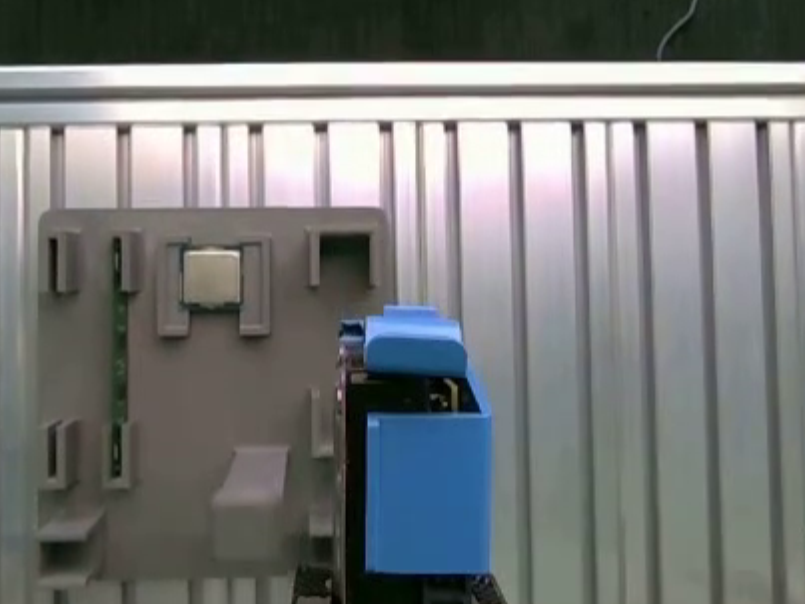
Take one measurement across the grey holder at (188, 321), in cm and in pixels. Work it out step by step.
Physical span: about 21.5 cm
Edges: (214, 211), (216, 577)
Span in pixels = sqrt((216 - 214)^2 + (577 - 211)^2) = 366 px
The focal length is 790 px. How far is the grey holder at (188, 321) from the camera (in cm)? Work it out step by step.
Distance from the camera = focal length * physical span / span in pixels = 790 * 21.5 / 366 = 46.4 cm
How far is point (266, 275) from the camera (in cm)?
46.1
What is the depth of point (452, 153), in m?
0.490
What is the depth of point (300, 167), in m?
0.478
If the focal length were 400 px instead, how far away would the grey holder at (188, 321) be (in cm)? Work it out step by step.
Distance from the camera = focal length * physical span / span in pixels = 400 * 21.5 / 366 = 23.5 cm
